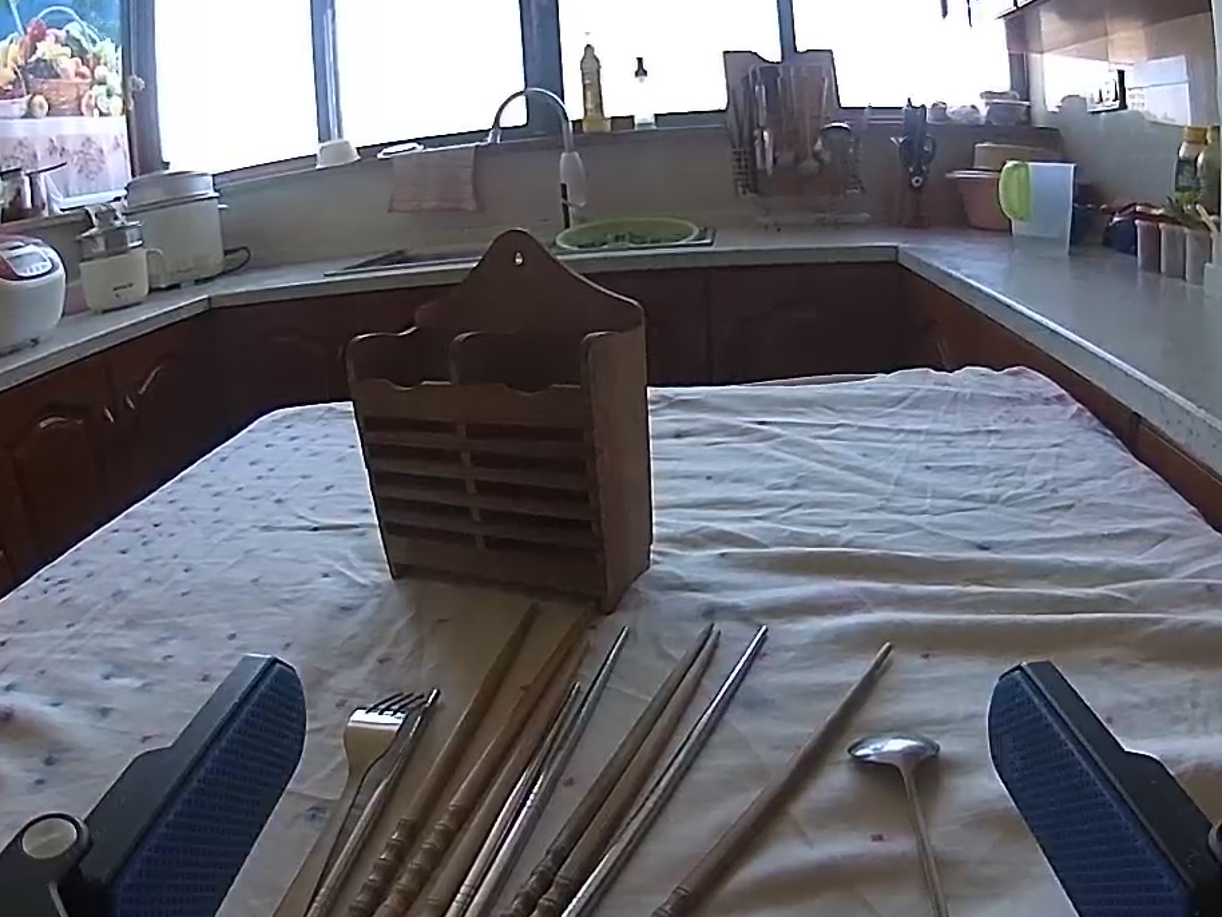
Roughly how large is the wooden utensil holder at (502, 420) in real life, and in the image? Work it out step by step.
True size ≈ 18.7 cm
Edge pixels: (491, 244), (506, 585)
Size in the image = sqrt((506 - 491)^2 + (585 - 244)^2) = 341 px
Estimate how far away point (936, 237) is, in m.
1.600
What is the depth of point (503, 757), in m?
0.300
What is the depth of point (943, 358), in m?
1.165
